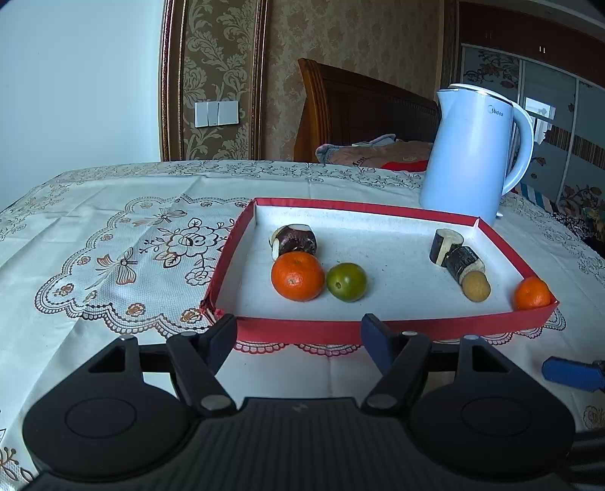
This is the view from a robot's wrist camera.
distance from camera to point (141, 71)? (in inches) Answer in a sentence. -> The depth of point (141, 71) is 26.0 in.
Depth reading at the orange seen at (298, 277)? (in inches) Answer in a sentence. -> In this image, the depth of the orange seen at (298, 277) is roughly 8.7 in.
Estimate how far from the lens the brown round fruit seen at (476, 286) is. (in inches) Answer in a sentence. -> The brown round fruit seen at (476, 286) lies at roughly 9.1 in from the camera.
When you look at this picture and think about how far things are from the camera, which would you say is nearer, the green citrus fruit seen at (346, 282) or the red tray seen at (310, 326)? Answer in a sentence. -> In this photo, of the green citrus fruit seen at (346, 282) and the red tray seen at (310, 326), the one closer to the camera is the red tray.
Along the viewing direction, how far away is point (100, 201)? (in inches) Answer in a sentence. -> The scene depth at point (100, 201) is 15.6 in.
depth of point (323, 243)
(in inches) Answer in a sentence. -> The camera's distance to point (323, 243) comes out to 12.5 in.
